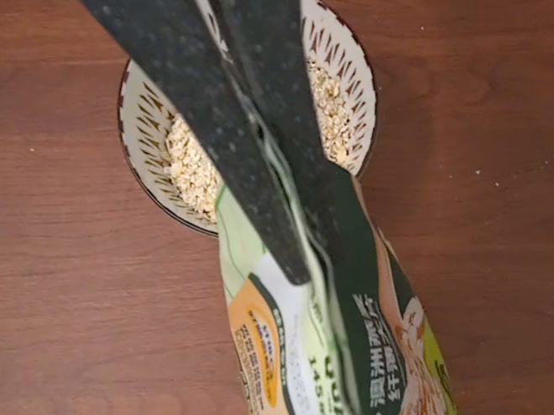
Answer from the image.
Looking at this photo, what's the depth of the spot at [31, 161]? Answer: It's about 33.4 cm away.
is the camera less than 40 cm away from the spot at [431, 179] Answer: Yes
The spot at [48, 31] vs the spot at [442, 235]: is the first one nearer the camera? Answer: No
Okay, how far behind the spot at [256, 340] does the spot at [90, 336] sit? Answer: 17.9 cm.
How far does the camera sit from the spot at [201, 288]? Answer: Roughly 30.2 cm.
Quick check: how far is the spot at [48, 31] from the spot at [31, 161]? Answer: Roughly 7.0 cm.
